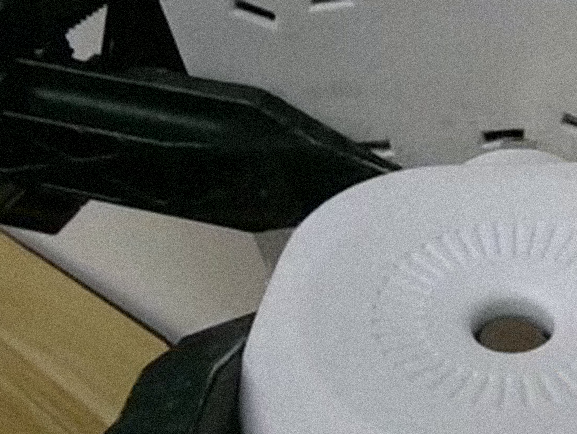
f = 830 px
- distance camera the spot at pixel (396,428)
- about 2.8 in
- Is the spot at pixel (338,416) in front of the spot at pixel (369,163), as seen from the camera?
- yes
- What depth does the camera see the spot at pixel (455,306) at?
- about 3.4 in
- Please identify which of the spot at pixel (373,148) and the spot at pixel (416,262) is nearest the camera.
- the spot at pixel (416,262)
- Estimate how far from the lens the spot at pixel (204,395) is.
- about 3.1 in
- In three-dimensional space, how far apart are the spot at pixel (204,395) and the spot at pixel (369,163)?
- about 2.7 in
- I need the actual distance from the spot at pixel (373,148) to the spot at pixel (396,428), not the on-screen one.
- about 3.3 in
